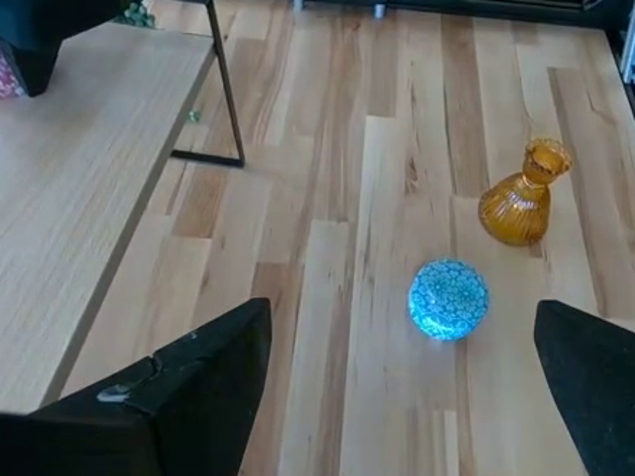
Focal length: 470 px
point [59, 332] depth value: 24.5 centimeters.
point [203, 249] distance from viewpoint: 43.9 centimeters.
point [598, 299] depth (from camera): 40.4 centimeters.
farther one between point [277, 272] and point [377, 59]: Point [377, 59].
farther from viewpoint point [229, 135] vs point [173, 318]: Point [229, 135].
